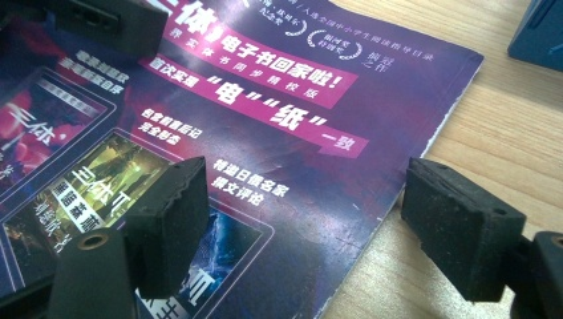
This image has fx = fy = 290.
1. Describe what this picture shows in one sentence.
A dark purple printed item with Chinese text and small pictures lies on a light wooden surface, with black gripper fingers in the foreground.
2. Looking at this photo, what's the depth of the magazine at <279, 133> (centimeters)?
~11.9 cm
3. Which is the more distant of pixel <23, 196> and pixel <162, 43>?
pixel <162, 43>
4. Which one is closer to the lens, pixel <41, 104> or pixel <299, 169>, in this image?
pixel <299, 169>
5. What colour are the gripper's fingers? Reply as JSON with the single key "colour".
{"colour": "black"}
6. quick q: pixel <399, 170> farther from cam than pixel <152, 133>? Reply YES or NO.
NO
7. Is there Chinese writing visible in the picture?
Yes, there is.
